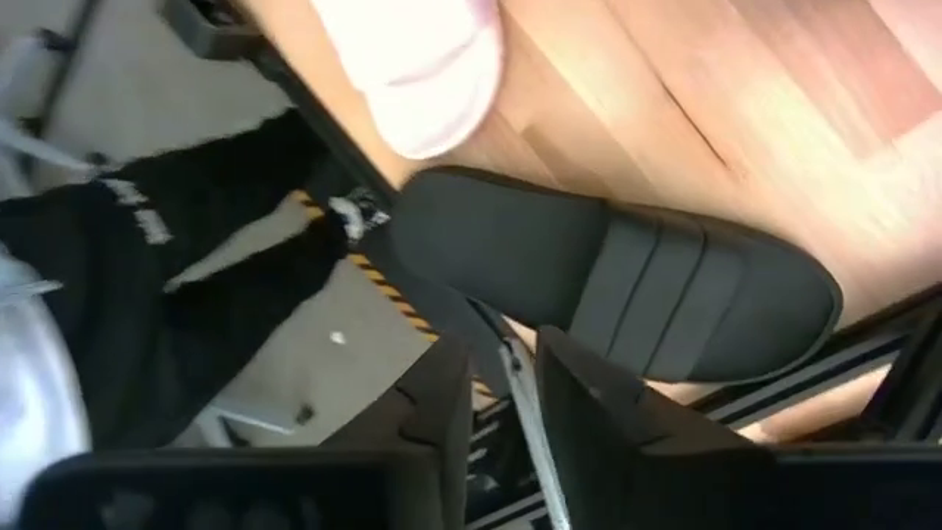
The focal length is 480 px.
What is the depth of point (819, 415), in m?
0.295
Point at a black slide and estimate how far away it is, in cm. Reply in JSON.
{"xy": [698, 301], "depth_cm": 25.4}
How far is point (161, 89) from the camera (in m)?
1.447
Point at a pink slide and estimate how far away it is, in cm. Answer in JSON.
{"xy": [420, 46], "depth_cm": 29.3}
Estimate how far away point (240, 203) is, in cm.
67.3
